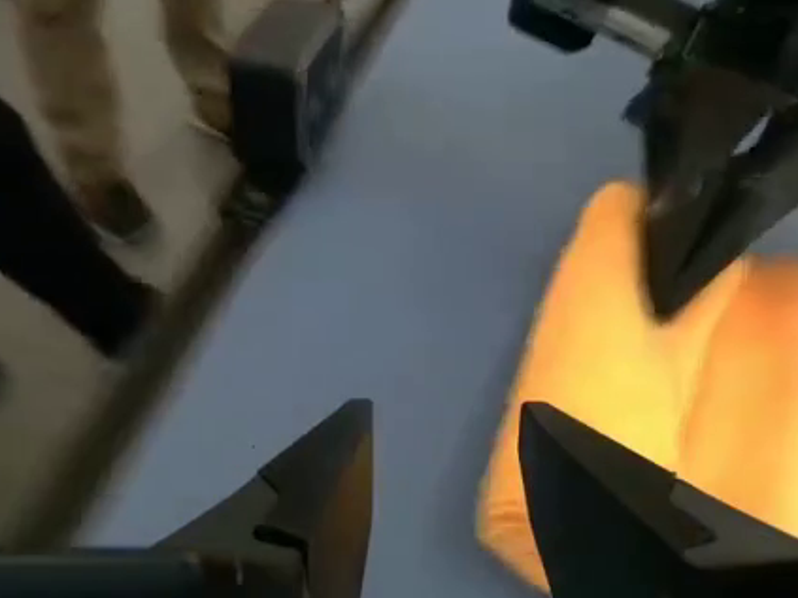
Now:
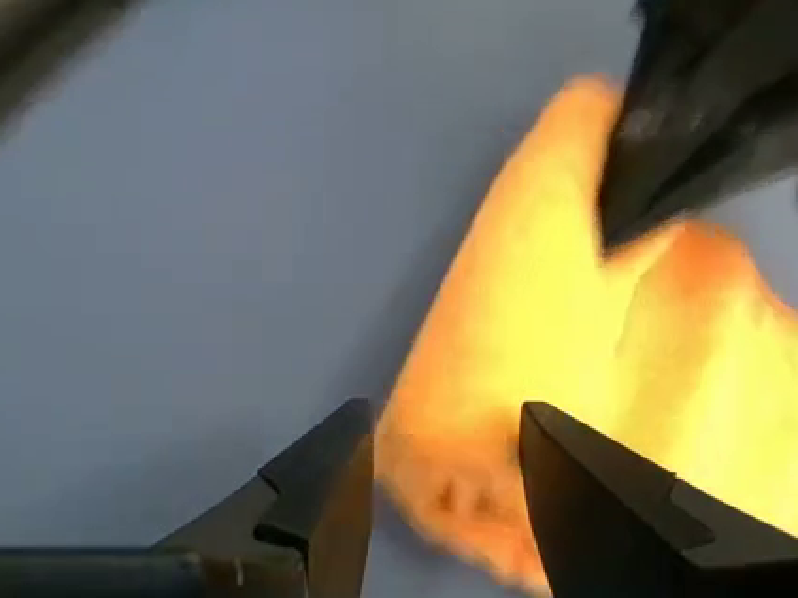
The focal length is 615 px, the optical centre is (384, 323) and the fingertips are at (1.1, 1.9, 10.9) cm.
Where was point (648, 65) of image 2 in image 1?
[653, 155]
